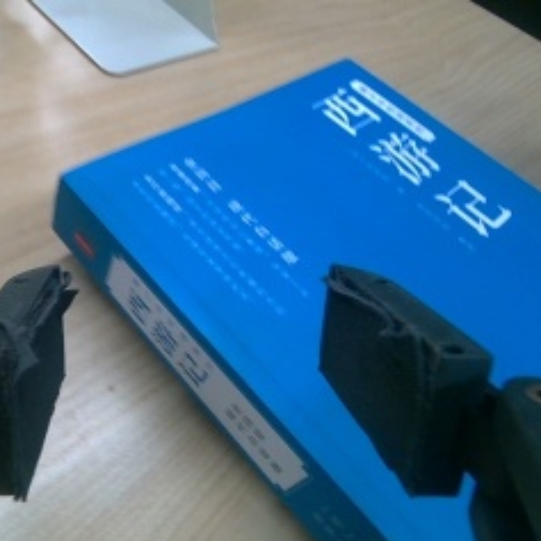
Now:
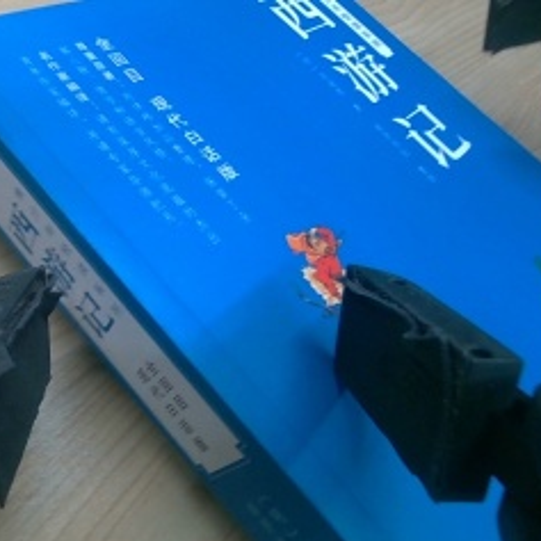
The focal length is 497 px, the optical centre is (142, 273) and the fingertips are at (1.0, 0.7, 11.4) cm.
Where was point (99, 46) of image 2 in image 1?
[188, 166]
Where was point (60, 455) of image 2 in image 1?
[168, 477]
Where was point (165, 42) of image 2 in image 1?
[237, 155]
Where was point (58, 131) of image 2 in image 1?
[161, 235]
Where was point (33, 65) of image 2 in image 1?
[141, 186]
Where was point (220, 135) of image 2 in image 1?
[282, 226]
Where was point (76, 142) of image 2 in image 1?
[174, 243]
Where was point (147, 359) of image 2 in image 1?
[232, 401]
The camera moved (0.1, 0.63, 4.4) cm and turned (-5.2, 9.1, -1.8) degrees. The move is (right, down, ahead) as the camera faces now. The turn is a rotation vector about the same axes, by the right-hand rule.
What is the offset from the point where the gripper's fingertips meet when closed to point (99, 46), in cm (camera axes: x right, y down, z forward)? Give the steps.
Same point in image 1: (188, 166)
Lens distortion: small
Corrected for the turn = (188, 166) rotated by (5.2, -9.1, 1.8) degrees = (113, 118)
Disparity in y = 118 - 46 = 72 px
Pixels from centre = 118 - 273 = -155 px
Depth = (focal length × move down - pixels from centre × move ahead) / disparity = (497 × 0.63 - (-155) × 4.4) / 72 = (313.11 - (-682)) / 72 = 995.11 / 72 = 13.8 cm
Right of the camera = (x - centre x) × depth / focal length = (99 - 142) × 13.8 / 497 = -1.2 cm
Down from the camera = (y - centre y) × depth / focal length = (46 - 273) × 13.8 / 497 = -6.3 cm
Offset = (right, down, depth) - fingertips = (-1.2, -6.3, 13.8) - (1.0, 0.7, 11.4) = (-2.2, -7.0, 2.4) cm
Between the fingers? no
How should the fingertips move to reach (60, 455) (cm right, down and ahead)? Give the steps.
Same point in image 1: (168, 477)
Lens distortion: small
Corrected for the turn = (168, 477) rotated by (5.2, -9.1, 1.8) degrees = (84, 426)
Disparity in y = 426 - 455 = -29 px
Pixels from centre = 426 - 273 = 153 px
Depth = (focal length × move down - pixels from centre × move ahead) / disparity = (497 × 0.63 - 153 × 4.4) / (-29) = (313.11 - 673.2) / (-29) = -360.09 / (-29) = 12.4 cm
Right of the camera = (x - centre x) × depth / focal length = (60 - 142) × 12.4 / 497 = -2.0 cm
Down from the camera = (y - centre y) × depth / focal length = (455 - 273) × 12.4 / 497 = 4.5 cm
Offset = (right, down, depth) - fingertips = (-2.0, 4.5, 12.4) - (1.0, 0.7, 11.4) = (-3.0, 3.8, 1.0) cm
Between the fingers? no
